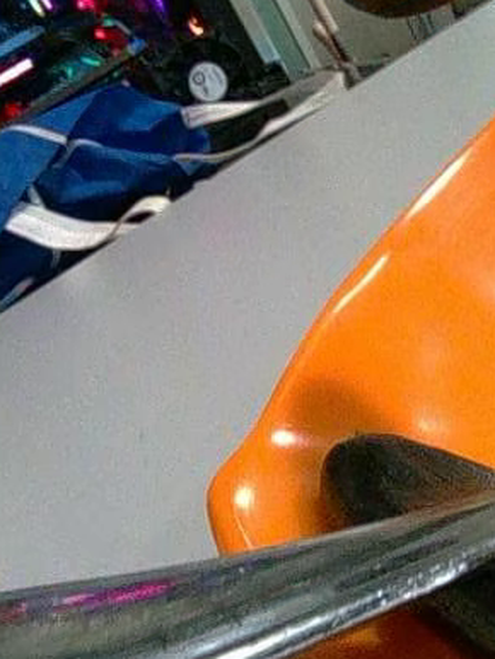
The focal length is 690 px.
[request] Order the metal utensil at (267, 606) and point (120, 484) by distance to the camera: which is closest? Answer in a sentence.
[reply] Between the metal utensil at (267, 606) and point (120, 484), the lens is nearest to the metal utensil at (267, 606).
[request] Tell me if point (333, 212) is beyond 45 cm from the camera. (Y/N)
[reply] N
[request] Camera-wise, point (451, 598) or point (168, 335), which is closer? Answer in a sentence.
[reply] For point (451, 598) versus point (168, 335), closer to the camera is point (451, 598).
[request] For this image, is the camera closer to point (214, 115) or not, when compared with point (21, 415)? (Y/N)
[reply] N
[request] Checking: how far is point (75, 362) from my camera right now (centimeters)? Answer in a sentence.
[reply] Point (75, 362) is at a depth of 37.1 cm.
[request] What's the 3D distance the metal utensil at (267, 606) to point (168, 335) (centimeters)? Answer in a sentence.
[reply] Point (168, 335) lies at a distance from the metal utensil at (267, 606) of about 27.9 cm.
